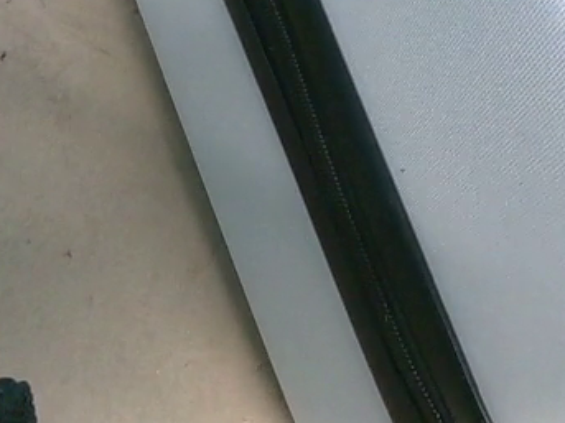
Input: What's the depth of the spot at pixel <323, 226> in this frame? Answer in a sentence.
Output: The range from the camera to the spot at pixel <323, 226> is 21.6 cm.
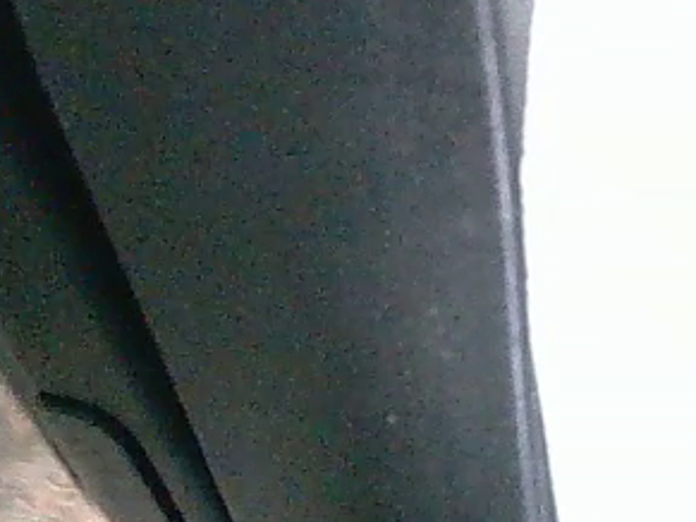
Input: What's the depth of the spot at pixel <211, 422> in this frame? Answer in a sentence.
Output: The range from the camera to the spot at pixel <211, 422> is 6.2 cm.
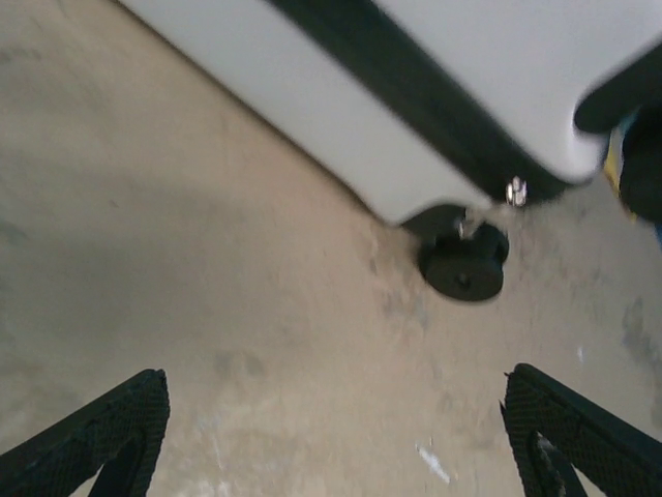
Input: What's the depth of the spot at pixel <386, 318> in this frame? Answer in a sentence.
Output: The range from the camera to the spot at pixel <386, 318> is 29.3 cm.
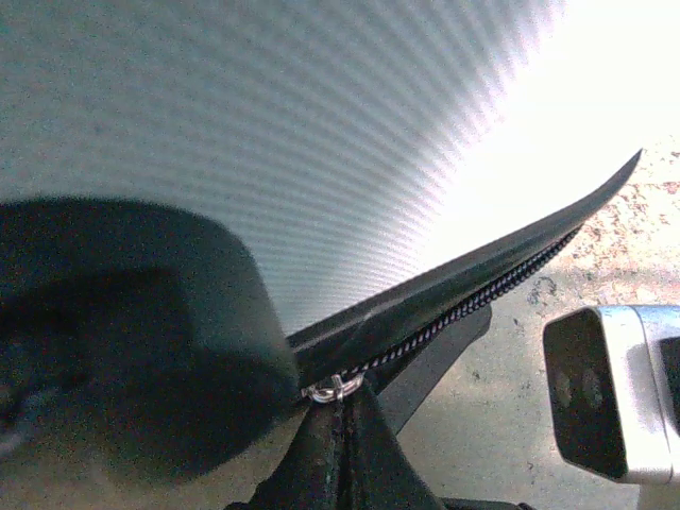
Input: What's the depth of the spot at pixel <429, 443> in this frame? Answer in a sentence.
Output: The range from the camera to the spot at pixel <429, 443> is 17.2 cm.
